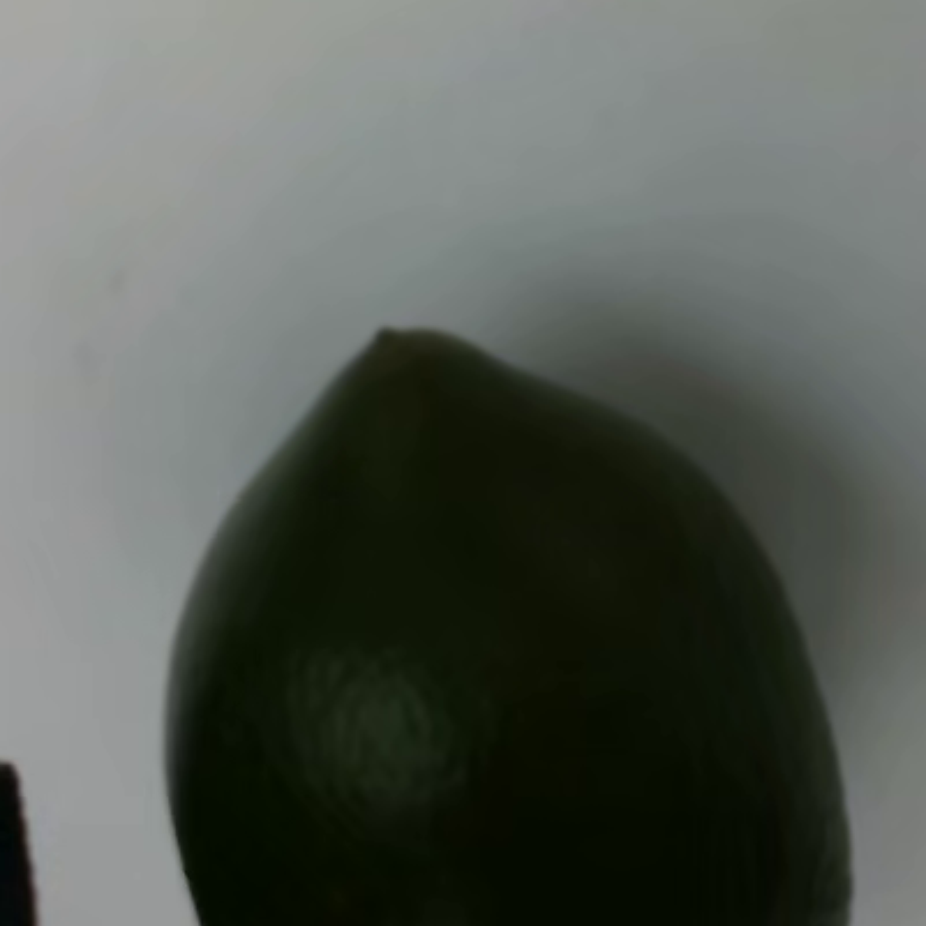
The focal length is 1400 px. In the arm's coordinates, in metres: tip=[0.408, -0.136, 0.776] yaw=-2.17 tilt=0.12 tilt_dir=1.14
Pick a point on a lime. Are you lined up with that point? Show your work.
Lime: pixel (513, 698)
Going straight down, the gripper lands at: (546, 815)
Offset right in the picture: about -0.002 m
Offset up in the picture: about 0.019 m
Picture right, in the arm's axes = (cos(yaw), sin(yaw)) = (cos(-2.17), sin(-2.17)) = (-0.564, -0.826)
Picture up, in the arm's axes = (-sin(yaw), cos(yaw)) = (0.826, -0.564)
Move = offset right * picture right + offset up * picture up = -0.002 * (-0.564, -0.826) + 0.019 * (0.826, -0.564) = (0.017, -0.009) m
New position = tip + move = (0.408, -0.136) + (0.017, -0.009) = (0.425, -0.145) m
Distance to move = sqrt(0.017^2 + (-0.009)^2) = 0.019 m
Lined up (within 0.02 m)? 0.019 < 0.02, so yes
